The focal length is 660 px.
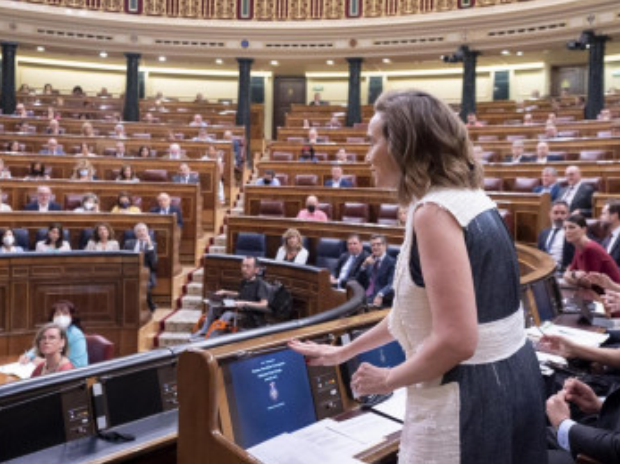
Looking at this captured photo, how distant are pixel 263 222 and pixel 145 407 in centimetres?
508

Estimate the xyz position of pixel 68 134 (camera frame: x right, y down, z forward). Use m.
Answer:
(-3.66, -1.48, 9.76)

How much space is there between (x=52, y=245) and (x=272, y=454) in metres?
4.93

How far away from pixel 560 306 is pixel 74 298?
3684 mm

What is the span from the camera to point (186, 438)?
126cm

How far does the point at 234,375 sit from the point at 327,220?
5.78 meters

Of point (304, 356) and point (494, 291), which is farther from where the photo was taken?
point (304, 356)

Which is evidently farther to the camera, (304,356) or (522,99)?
(522,99)

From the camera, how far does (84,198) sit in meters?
6.76

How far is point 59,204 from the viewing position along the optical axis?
709cm

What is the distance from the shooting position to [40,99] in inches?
514

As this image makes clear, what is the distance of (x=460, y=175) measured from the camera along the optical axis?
3.89 feet

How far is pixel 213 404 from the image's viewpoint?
48.3 inches

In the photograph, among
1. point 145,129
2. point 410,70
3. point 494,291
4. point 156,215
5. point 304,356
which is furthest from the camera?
point 410,70

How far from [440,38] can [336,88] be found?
3896 mm

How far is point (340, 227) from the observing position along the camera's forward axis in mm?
6701

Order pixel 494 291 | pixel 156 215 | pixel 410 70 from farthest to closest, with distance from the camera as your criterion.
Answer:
1. pixel 410 70
2. pixel 156 215
3. pixel 494 291

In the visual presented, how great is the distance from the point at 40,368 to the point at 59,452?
1.18 metres

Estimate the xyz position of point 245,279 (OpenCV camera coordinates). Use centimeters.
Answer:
(-55, 40, 559)

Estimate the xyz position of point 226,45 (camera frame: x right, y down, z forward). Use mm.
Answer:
(-1686, -3676, 13150)

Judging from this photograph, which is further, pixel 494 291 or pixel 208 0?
pixel 208 0

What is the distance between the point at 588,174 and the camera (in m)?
7.19

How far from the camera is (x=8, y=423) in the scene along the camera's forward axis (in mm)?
1872
